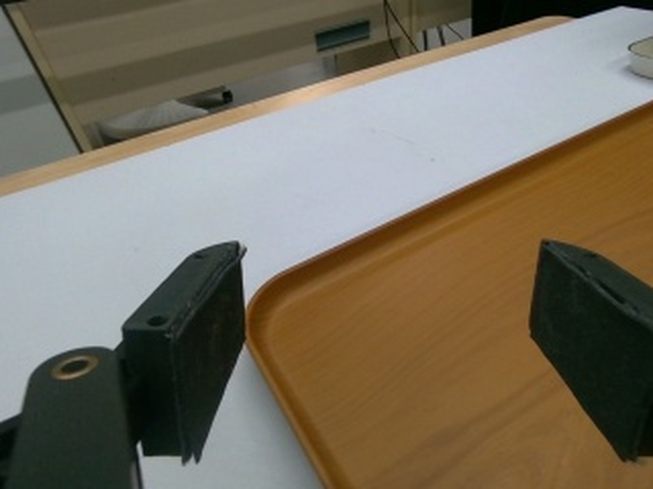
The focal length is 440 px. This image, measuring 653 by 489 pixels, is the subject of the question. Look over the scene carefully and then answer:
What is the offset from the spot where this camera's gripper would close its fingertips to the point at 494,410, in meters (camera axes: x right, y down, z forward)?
(0.050, 0.055, 0.050)

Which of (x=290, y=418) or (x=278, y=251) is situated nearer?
(x=290, y=418)

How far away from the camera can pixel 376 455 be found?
0.157 metres

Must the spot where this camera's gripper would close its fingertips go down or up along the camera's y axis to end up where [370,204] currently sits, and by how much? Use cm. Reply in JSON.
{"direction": "up", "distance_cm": 3.3}

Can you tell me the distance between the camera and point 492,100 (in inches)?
15.17

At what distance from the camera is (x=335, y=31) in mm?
1450

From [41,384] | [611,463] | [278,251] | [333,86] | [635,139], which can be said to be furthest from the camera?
[333,86]

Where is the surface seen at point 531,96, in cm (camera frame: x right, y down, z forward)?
(18.0, -13.0, 38.0)

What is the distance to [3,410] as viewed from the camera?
0.196m

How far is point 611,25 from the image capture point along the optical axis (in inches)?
20.03

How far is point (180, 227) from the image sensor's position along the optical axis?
0.291 metres

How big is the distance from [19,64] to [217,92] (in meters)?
1.020

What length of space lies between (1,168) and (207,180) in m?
1.151

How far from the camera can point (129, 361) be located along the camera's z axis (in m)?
0.069

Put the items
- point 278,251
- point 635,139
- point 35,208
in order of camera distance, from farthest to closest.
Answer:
point 35,208, point 635,139, point 278,251

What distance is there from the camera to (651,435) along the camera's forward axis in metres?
0.069

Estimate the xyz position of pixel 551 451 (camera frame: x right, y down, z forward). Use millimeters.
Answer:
(78, 72, 149)

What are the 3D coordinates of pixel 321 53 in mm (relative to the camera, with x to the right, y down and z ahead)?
(-16, -634, 1470)

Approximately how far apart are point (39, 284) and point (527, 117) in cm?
36.4

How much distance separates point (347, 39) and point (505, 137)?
1.308m

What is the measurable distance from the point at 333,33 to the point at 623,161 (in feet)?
4.414

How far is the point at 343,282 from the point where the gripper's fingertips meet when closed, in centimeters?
11.5

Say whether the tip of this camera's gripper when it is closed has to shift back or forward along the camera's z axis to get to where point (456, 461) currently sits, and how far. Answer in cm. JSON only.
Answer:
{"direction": "forward", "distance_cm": 3.8}

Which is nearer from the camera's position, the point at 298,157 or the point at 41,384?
the point at 41,384

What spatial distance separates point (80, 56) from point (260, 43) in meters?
0.496

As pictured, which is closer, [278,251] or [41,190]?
[278,251]

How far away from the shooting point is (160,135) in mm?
458
